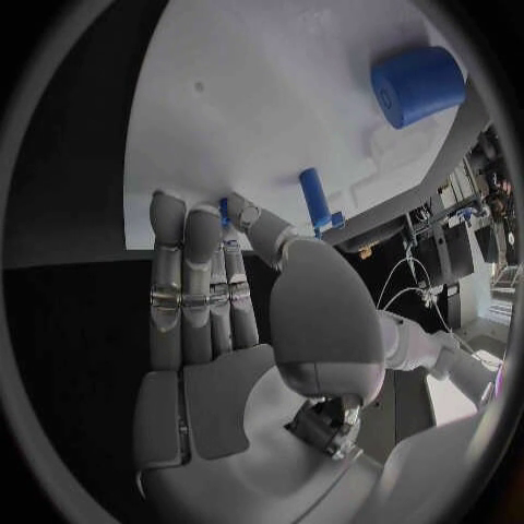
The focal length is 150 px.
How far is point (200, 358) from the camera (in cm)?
7.9
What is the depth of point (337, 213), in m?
0.225
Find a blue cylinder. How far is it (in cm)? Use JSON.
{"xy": [311, 186], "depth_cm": 11.3}
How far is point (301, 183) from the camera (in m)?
0.121
